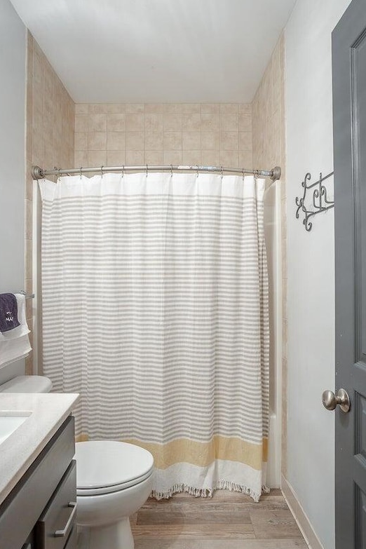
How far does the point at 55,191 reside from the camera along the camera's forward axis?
2149 mm

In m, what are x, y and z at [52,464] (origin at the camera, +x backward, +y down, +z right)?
(-1.00, 0.49, -0.34)

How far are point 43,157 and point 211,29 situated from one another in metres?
1.21

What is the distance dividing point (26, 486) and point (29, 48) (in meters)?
2.17

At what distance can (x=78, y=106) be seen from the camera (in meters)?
2.97

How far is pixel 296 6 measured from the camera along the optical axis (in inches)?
71.8

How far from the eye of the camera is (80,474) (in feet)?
5.12

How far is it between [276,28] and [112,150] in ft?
4.79

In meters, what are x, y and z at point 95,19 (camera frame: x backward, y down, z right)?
(-1.96, -1.35, -0.46)

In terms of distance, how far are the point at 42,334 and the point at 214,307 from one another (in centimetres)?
99

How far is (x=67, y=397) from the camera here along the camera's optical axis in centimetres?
122

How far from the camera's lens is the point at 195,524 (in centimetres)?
186

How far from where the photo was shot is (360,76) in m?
0.92

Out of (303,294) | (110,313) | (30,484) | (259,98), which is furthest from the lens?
(259,98)

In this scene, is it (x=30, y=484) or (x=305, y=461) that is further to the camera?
(x=305, y=461)

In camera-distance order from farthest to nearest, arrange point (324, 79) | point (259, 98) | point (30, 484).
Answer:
point (259, 98), point (324, 79), point (30, 484)

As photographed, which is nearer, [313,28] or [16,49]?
[313,28]

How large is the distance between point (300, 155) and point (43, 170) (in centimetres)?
145

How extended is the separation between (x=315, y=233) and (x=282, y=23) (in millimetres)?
1240

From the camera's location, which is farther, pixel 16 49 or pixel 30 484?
pixel 16 49

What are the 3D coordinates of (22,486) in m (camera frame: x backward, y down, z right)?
(-0.82, 0.45, -0.34)

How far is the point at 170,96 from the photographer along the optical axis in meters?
2.82

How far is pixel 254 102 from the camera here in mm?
2815
